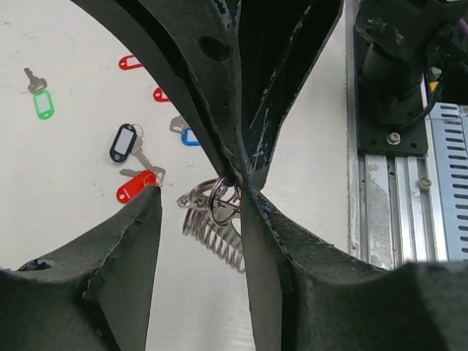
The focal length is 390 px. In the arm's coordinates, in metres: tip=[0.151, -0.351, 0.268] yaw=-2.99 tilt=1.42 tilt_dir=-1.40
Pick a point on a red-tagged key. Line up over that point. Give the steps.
Red-tagged key: at (123, 193)
Where the gripper would land: (202, 192)
Offset right in the image ≈ -0.120 m
Offset up in the image ≈ 0.112 m
Image right, in the arm's axes = (cos(yaw), sin(yaw)) = (cos(-2.99), sin(-2.99)) = (-0.989, -0.151)
Image up, in the arm's axes = (-sin(yaw), cos(yaw)) = (0.151, -0.989)
Move = offset right × image right + offset up × image up = -0.120 × (-0.989, -0.151) + 0.112 × (0.151, -0.989) = (0.136, -0.093) m
New position = tip + move = (0.151, -0.351) + (0.136, -0.093) = (0.287, -0.444) m
Length of the move = √(0.136² + (-0.093)²) = 0.165 m
Lined up before the move (within 0.02 m)? 0.165 ≥ 0.02, so no
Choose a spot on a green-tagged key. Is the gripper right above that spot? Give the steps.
Green-tagged key: at (41, 98)
Where the gripper would land: (202, 192)
Offset right in the image ≈ -0.249 m
Offset up in the image ≈ 0.252 m
Image right, in the arm's axes = (cos(yaw), sin(yaw)) = (cos(-2.99), sin(-2.99)) = (-0.989, -0.151)
Image up, in the arm's axes = (-sin(yaw), cos(yaw)) = (0.151, -0.989)
Move = offset right × image right + offset up × image up = -0.249 × (-0.989, -0.151) + 0.252 × (0.151, -0.989) = (0.284, -0.212) m
New position = tip + move = (0.151, -0.351) + (0.284, -0.212) = (0.435, -0.563) m
Length of the move = √(0.284² + (-0.212)²) = 0.354 m
Lined up (within 0.02 m)? 0.354 ≥ 0.02, so no
